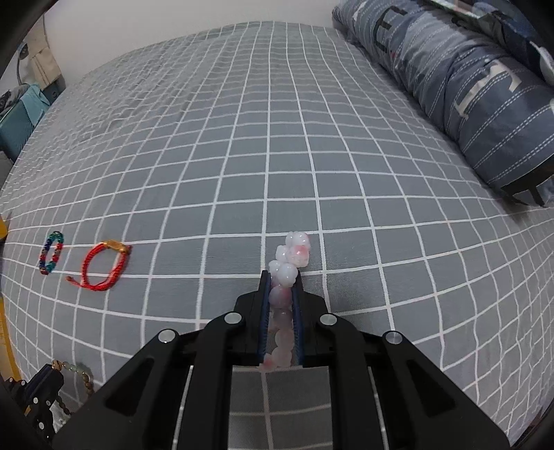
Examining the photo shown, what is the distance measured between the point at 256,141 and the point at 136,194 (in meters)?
0.163

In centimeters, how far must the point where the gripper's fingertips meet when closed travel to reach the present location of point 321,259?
5.2

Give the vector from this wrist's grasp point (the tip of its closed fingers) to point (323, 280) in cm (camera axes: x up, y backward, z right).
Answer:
(-0.6, -3.1, 3.1)

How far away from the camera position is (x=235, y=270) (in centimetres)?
16.4

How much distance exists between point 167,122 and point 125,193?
0.163 metres

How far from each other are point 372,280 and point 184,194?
0.650 ft

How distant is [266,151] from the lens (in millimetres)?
244

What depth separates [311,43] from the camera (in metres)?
0.480

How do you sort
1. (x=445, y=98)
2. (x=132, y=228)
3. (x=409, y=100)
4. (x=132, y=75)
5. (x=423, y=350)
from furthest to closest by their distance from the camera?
(x=132, y=75)
(x=409, y=100)
(x=445, y=98)
(x=132, y=228)
(x=423, y=350)

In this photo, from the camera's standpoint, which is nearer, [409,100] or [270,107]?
[270,107]

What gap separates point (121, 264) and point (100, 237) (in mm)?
62

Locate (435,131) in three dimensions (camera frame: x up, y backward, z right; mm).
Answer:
(188, -313, 303)

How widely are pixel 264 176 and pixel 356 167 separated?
0.105 metres

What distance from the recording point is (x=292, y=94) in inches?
13.19

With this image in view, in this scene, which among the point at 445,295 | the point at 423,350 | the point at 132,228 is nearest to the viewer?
the point at 423,350

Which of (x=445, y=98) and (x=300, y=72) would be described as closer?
(x=445, y=98)

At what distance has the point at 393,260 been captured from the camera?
166mm

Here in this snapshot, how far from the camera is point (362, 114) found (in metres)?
0.308

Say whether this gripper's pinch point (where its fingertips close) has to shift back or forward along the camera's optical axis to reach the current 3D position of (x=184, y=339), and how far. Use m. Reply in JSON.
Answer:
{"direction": "back", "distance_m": 0.065}

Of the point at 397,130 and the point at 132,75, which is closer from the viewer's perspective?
the point at 397,130

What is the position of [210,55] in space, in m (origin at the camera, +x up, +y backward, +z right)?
(0.501, -0.453, -0.212)

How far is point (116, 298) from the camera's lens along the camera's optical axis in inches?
5.54

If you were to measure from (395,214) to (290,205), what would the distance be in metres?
0.106

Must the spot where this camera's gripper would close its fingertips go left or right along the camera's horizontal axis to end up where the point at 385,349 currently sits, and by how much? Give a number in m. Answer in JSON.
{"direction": "right", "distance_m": 0.032}

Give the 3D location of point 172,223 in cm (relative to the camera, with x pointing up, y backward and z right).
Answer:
(0.3, -18.6, -10.6)

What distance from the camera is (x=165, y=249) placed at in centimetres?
17.1

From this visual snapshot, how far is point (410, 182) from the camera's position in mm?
220
